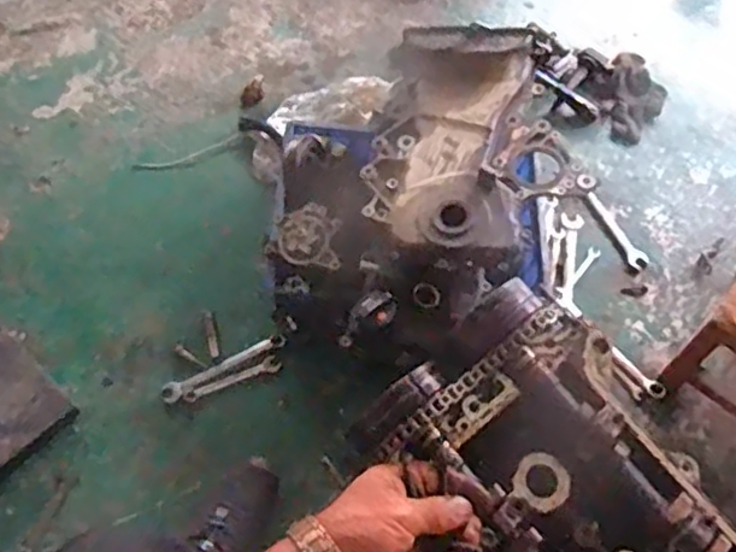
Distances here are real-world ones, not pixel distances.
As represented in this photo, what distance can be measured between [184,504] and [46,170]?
665 millimetres

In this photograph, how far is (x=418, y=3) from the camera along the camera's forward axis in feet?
5.043

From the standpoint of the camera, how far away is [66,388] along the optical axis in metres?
1.092

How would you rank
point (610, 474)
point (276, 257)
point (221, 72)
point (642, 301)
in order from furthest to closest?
1. point (221, 72)
2. point (642, 301)
3. point (276, 257)
4. point (610, 474)

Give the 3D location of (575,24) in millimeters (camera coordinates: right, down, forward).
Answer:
(430, -523, 1559)

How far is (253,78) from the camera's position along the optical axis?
1423 mm

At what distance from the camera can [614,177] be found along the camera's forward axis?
54.75 inches

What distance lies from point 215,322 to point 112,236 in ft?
0.821

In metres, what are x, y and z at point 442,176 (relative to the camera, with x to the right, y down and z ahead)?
(0.107, -0.144, 1.078)

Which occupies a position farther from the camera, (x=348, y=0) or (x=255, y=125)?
(x=348, y=0)

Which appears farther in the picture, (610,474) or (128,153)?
(128,153)

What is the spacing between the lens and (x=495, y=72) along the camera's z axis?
1.155 m

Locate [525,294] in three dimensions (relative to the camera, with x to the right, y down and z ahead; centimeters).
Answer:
(11.7, 1.4, 56.0)

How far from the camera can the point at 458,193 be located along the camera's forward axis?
3.469 ft

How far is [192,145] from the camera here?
4.455ft

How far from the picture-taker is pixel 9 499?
102.5 cm

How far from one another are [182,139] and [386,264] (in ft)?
1.723

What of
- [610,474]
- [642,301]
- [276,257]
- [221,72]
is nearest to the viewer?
[610,474]

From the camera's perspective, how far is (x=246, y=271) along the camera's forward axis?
4.037ft

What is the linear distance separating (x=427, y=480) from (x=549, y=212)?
913 millimetres

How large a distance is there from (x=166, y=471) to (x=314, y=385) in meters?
0.252

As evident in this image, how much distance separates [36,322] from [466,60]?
792 mm

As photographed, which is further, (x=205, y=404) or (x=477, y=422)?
(x=205, y=404)
